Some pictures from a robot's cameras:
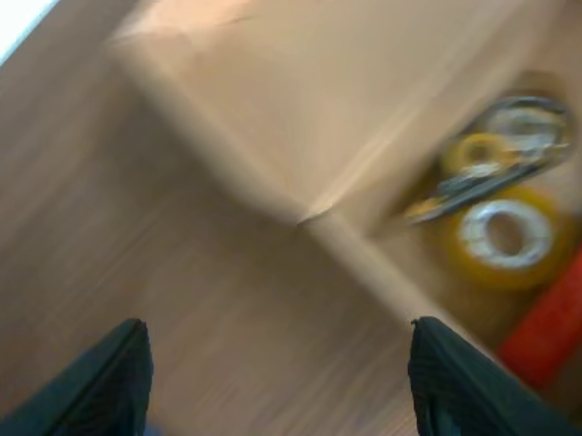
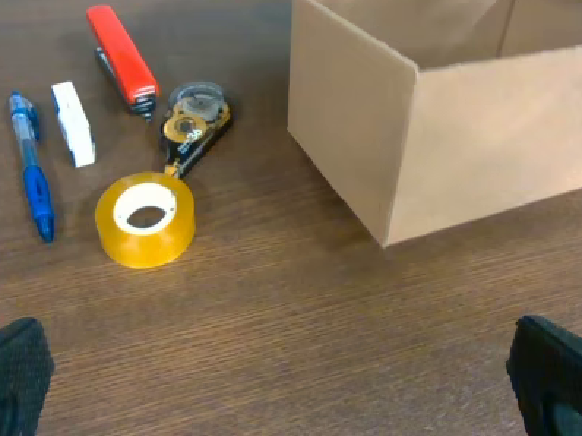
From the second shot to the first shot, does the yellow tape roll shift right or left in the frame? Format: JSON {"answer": "right"}
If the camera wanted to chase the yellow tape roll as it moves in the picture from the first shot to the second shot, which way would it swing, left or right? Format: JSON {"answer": "left"}
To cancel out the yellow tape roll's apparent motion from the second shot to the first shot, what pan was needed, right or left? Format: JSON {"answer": "right"}
